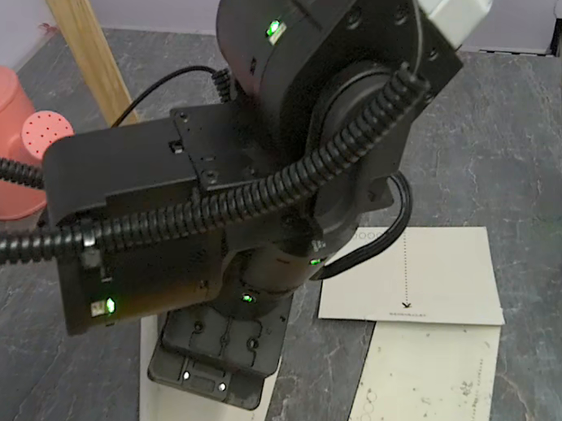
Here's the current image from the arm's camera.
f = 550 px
How far away from the viewer does the surface at column 290, row 364 sit (millimetres)?
Answer: 433
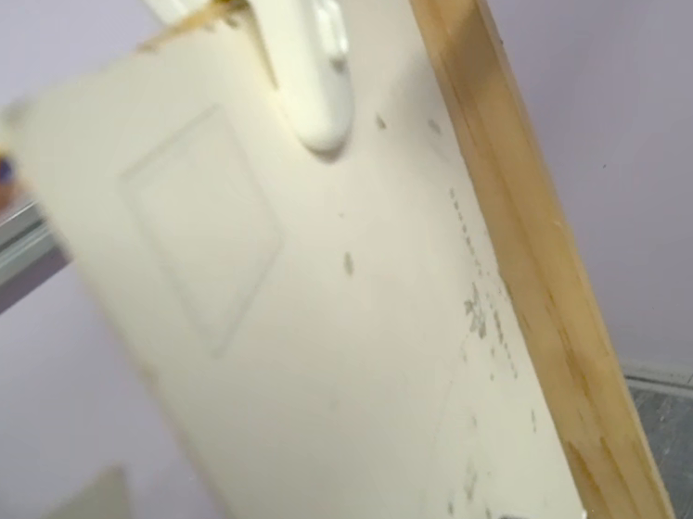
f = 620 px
How far away from the viewer does the surface at column 583, row 384 sit (millimetres)?
Answer: 165
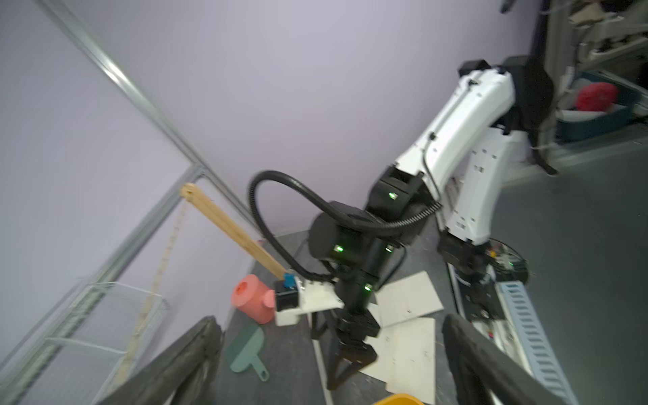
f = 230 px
How far away from the viewer does the surface at column 229, row 245 sit (millimetres)?
Answer: 875
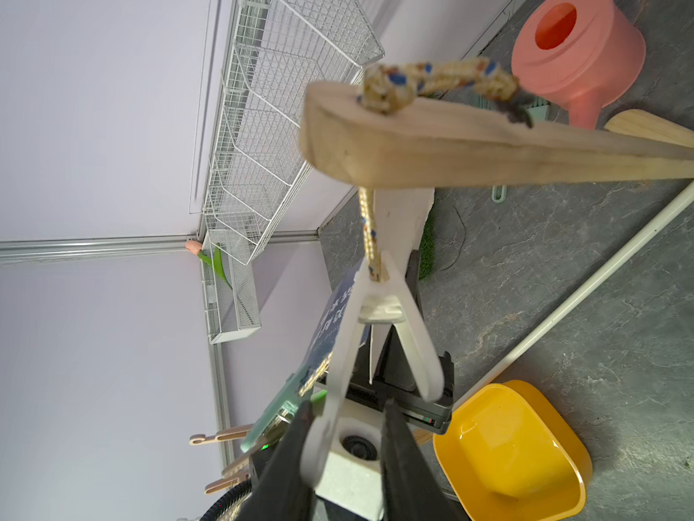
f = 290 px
How far away from the viewer does the surface at column 111, row 503 sit (millimetres)?
Answer: 643
